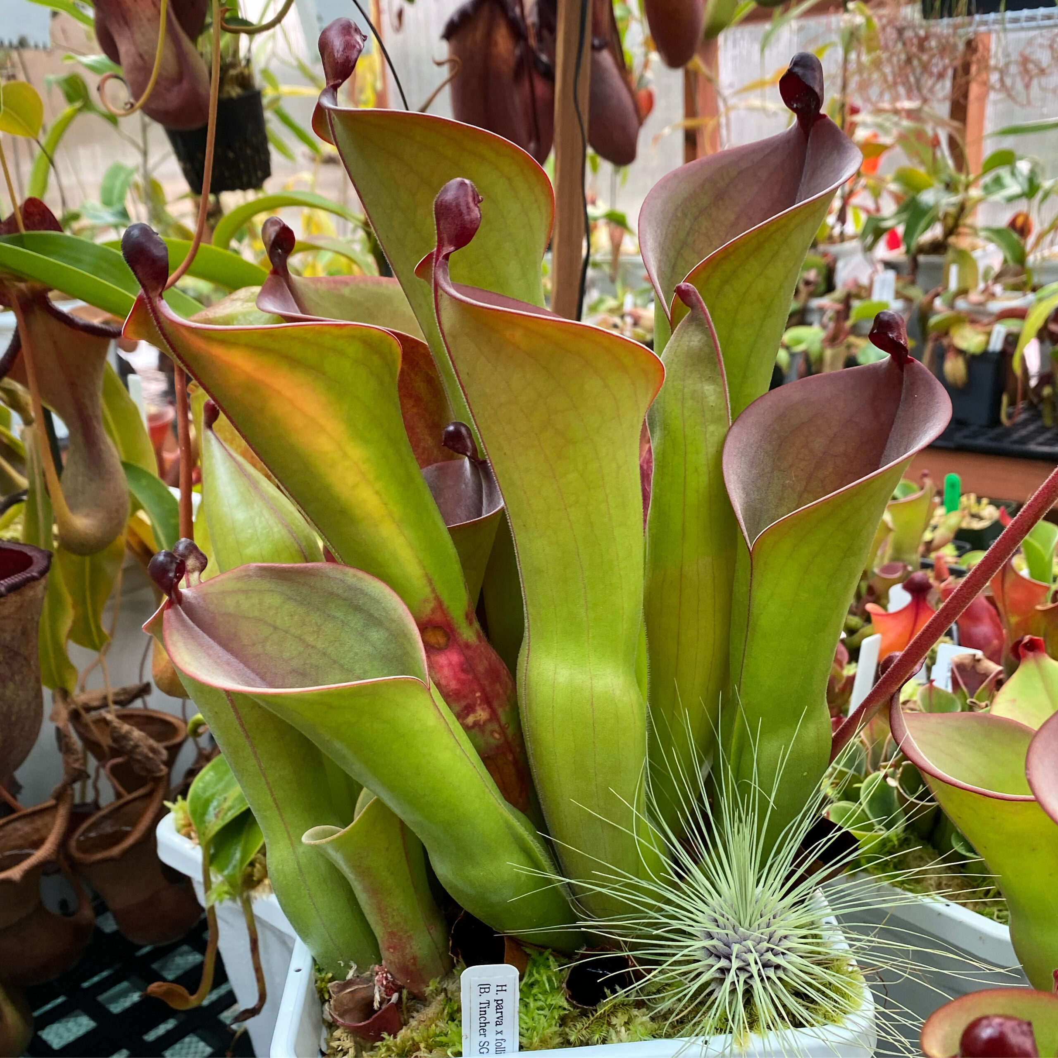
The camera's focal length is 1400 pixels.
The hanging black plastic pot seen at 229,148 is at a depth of 1.035 meters.
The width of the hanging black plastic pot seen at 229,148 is 0.075 meters.
